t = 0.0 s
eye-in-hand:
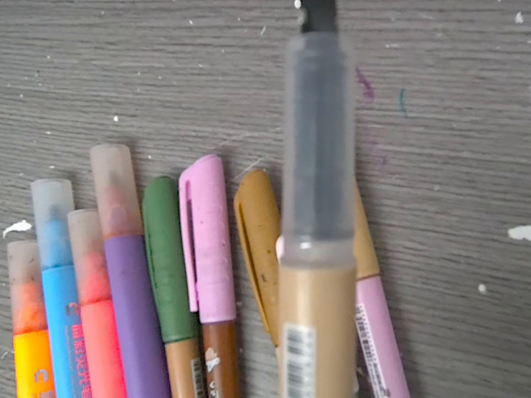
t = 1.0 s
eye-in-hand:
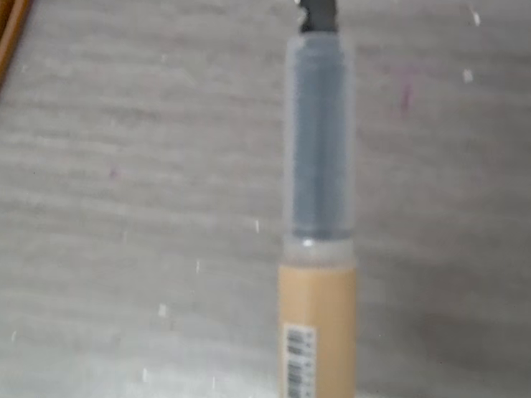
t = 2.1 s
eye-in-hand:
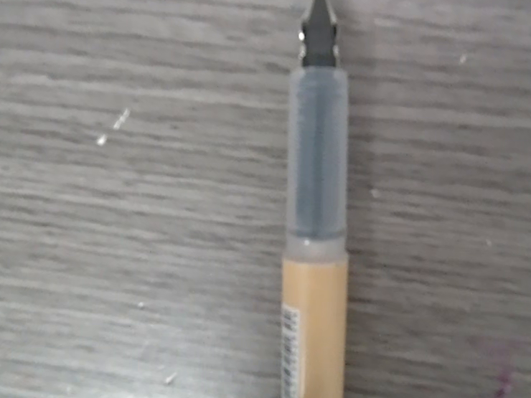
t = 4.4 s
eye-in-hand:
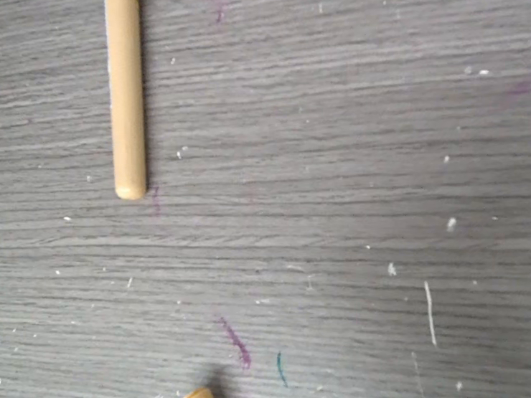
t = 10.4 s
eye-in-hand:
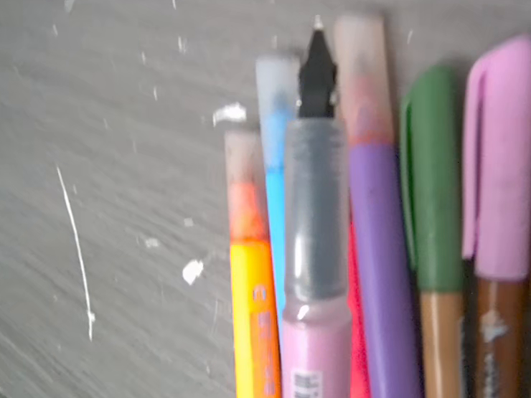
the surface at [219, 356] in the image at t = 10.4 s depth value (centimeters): 18.9
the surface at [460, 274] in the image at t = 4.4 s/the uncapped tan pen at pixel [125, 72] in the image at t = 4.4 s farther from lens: uncapped tan pen at pixel [125, 72] in the image at t = 4.4 s
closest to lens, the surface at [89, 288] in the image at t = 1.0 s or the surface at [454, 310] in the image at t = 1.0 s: surface at [454, 310] in the image at t = 1.0 s
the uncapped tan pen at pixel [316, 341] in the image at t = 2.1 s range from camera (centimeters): 8.2
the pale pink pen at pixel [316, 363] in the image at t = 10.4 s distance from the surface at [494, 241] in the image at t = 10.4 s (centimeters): 7.1
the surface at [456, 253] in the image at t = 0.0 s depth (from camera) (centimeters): 15.6
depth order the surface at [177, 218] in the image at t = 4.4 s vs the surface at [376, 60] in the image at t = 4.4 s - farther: surface at [177, 218] in the image at t = 4.4 s
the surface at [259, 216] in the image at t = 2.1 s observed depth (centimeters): 9.4
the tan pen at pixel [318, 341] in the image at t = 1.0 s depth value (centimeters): 7.5
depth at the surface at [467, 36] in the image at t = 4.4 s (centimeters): 13.5
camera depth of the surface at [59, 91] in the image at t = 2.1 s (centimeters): 10.1
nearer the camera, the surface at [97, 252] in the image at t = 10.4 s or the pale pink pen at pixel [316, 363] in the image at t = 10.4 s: pale pink pen at pixel [316, 363] in the image at t = 10.4 s
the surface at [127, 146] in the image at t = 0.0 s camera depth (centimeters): 21.3
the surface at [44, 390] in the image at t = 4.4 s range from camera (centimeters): 19.3
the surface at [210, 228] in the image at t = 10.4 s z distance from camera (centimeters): 19.1
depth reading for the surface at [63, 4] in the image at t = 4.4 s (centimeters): 20.1
